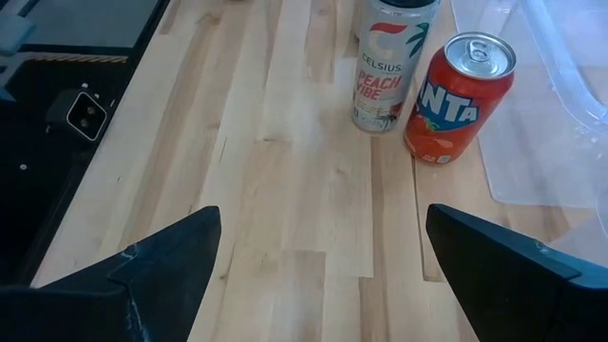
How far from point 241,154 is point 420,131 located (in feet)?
0.62

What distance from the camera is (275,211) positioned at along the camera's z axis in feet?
1.03

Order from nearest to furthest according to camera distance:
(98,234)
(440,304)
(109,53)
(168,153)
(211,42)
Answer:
(440,304), (98,234), (168,153), (211,42), (109,53)

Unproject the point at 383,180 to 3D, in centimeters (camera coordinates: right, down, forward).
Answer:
(8.6, 1.0, 32.4)

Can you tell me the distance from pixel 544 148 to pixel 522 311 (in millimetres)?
345

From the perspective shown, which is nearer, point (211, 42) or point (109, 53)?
point (211, 42)

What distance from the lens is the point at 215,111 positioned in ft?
1.25

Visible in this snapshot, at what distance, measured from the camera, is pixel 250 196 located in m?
0.32

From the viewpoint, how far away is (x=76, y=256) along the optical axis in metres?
0.30

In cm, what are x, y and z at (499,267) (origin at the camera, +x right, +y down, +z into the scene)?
(4.8, 2.4, 7.4)

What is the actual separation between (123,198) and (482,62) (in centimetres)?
36.1

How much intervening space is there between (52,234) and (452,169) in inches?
16.60

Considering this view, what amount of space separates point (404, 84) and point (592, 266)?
0.812ft

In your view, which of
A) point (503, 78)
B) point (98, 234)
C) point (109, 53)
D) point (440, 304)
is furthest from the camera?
point (109, 53)

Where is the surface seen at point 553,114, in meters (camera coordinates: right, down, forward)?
(0.293, -0.065, 0.353)

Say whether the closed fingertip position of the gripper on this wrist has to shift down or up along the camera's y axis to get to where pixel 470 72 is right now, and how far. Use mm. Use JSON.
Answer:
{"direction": "up", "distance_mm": 92}

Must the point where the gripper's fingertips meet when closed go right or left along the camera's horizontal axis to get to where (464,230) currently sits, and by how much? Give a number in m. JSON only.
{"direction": "right", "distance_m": 0.036}

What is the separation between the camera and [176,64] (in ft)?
1.40

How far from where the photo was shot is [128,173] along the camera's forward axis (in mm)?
344

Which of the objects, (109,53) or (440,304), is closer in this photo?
(440,304)

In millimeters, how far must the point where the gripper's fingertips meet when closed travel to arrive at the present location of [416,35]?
196

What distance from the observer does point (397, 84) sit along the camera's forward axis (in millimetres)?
284

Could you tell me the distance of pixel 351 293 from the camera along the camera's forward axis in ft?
0.89

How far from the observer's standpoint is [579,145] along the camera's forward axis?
1.088 ft

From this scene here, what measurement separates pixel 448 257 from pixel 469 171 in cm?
26.5

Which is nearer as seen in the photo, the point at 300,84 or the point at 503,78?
the point at 503,78

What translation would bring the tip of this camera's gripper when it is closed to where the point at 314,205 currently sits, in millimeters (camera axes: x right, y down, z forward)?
(4, 17, 204)
